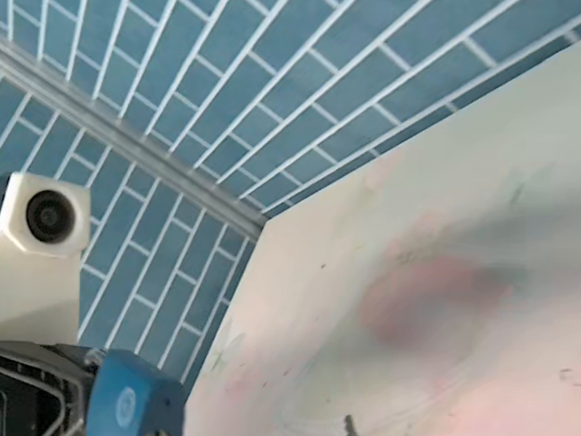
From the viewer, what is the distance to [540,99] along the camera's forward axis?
44.0 centimetres

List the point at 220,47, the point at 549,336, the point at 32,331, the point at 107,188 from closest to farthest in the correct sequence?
1. the point at 32,331
2. the point at 549,336
3. the point at 220,47
4. the point at 107,188

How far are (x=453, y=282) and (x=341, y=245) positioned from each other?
20.9cm

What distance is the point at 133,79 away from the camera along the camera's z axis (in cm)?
76.6

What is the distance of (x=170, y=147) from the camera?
0.88 meters

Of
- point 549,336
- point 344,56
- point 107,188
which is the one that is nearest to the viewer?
point 549,336

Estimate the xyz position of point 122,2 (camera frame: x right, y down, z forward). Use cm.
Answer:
(-17.6, -20.3, 64.7)

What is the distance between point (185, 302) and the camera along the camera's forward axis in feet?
2.87

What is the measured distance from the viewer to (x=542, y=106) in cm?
43.2

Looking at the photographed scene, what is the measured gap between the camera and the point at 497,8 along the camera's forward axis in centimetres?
46.3

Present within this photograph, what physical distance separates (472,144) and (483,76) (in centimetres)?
6.8

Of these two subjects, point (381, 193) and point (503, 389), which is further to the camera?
point (381, 193)

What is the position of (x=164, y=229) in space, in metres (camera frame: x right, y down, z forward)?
(-0.193, 0.023, 0.885)

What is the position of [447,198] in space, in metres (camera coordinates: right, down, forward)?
(0.126, -0.011, 0.475)

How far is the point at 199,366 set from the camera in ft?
2.82

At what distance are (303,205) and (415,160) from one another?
24.3cm

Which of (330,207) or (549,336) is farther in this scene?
(330,207)

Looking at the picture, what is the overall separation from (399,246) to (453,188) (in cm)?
6.2

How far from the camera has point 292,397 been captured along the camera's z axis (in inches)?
20.05

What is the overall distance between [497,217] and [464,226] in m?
0.03

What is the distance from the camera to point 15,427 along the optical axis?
197 mm

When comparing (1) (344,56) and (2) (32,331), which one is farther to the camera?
(1) (344,56)

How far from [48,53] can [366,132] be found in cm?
44.7
